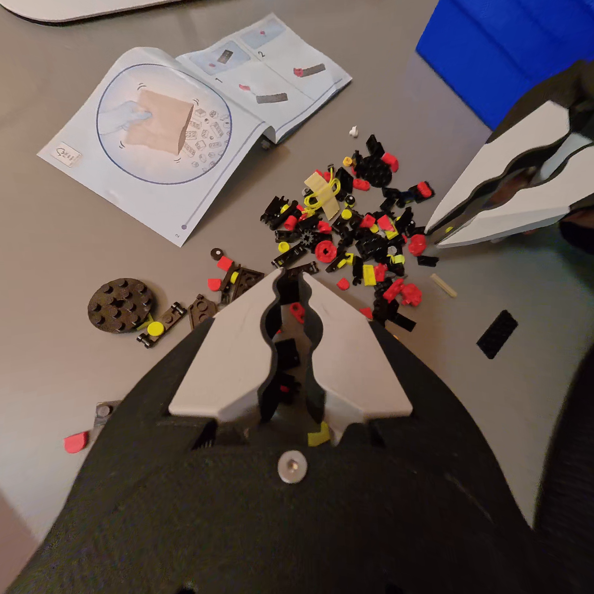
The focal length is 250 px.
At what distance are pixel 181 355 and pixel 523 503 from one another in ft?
0.804

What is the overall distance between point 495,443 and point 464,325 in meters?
0.085

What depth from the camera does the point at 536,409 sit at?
0.197m

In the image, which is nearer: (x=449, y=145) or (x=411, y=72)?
(x=449, y=145)

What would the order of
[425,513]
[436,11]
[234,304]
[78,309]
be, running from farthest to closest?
[436,11] → [78,309] → [234,304] → [425,513]

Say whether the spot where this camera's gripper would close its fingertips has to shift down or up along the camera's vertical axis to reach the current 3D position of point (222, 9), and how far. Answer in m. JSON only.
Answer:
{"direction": "up", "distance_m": 0.259}

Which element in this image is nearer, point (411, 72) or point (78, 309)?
point (78, 309)

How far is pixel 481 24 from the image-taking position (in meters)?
0.252

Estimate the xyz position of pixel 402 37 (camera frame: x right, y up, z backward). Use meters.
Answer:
(0.131, 0.320, -0.308)

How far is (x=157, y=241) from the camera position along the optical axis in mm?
158

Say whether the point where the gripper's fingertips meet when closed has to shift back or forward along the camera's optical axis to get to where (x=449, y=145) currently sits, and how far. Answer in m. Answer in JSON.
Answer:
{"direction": "forward", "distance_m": 0.116}

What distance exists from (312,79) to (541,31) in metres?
0.213

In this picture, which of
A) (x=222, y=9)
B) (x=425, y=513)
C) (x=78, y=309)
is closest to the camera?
(x=425, y=513)

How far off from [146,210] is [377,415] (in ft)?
0.566

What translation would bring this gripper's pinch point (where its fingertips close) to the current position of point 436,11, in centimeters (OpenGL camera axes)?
(15.1, 29.6, -11.9)

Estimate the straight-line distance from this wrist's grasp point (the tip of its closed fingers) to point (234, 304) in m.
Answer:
0.058

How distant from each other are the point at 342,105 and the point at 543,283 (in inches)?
10.33

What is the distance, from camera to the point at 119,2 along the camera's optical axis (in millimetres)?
201

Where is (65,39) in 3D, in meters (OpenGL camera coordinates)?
(-0.169, 0.188, -0.182)

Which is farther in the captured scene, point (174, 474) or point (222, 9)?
point (222, 9)

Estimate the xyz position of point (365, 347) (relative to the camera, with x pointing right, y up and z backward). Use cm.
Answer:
(2.3, -1.7, -8.4)

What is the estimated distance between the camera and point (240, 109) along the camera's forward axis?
174 millimetres

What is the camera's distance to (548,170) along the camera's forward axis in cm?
17.3

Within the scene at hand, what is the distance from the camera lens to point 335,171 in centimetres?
21.4

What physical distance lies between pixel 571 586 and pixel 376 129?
0.355m

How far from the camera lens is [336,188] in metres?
0.206

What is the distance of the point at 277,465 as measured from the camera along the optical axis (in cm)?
5.0
